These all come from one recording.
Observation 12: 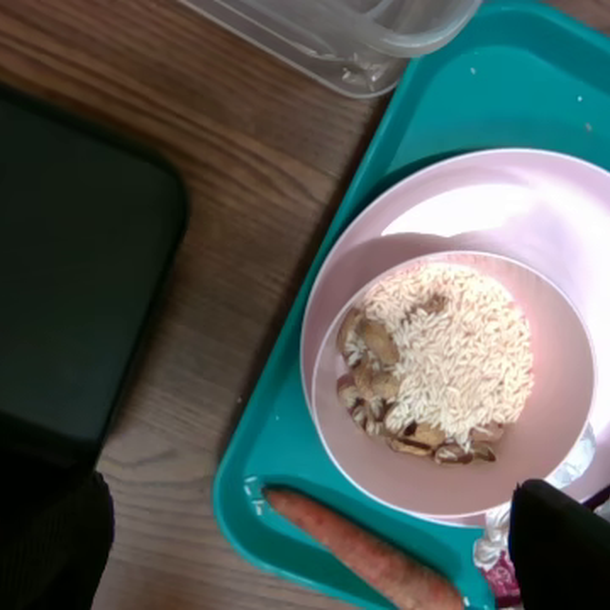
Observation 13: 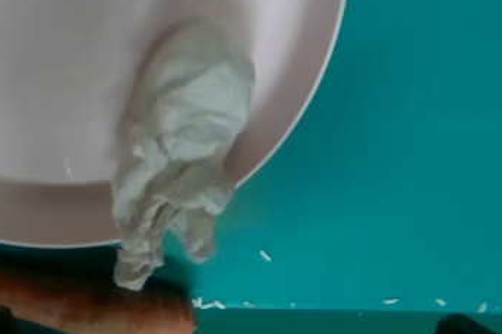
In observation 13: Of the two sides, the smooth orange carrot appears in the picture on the left.
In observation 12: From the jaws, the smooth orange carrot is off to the right as seen in the photo.
